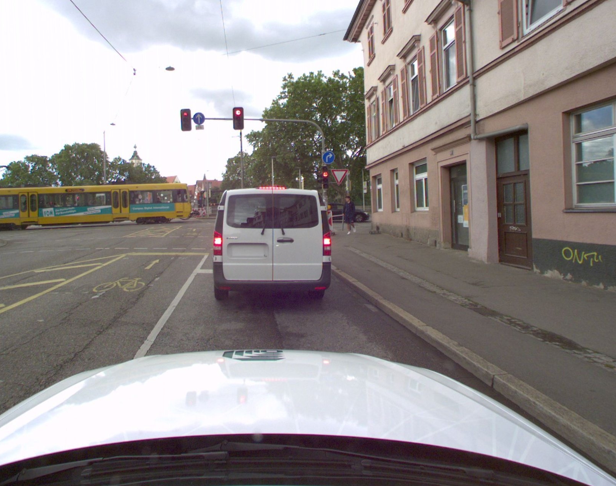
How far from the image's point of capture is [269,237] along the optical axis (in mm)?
5540

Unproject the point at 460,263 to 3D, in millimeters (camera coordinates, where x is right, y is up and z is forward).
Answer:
(3576, -446, 9803)

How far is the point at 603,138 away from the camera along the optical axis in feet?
23.4

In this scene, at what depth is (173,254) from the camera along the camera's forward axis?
36.6 feet

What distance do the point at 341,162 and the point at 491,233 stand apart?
134ft

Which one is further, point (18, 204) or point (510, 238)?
point (18, 204)

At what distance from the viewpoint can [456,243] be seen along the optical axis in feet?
39.2

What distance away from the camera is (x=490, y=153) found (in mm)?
9690

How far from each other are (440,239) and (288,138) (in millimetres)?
31141

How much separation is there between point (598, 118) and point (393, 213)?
969cm

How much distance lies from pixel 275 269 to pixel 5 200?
31.3 m

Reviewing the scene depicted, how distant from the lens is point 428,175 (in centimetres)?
1293

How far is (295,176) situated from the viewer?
50.8 meters

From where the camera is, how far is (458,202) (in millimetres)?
11910

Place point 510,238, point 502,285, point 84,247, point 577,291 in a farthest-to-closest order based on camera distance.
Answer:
point 84,247 > point 510,238 > point 502,285 > point 577,291

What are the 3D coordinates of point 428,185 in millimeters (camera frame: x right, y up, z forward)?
(3860, 1949, 12975)

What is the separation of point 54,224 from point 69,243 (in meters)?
16.3

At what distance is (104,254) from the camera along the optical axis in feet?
36.1

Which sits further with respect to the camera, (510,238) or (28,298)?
(510,238)

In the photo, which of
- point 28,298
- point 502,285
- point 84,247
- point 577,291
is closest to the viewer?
point 28,298

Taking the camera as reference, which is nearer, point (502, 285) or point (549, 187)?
point (502, 285)

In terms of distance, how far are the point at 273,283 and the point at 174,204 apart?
89.7 ft

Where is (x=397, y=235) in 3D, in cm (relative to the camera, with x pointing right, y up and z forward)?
(355, 38, 1629)
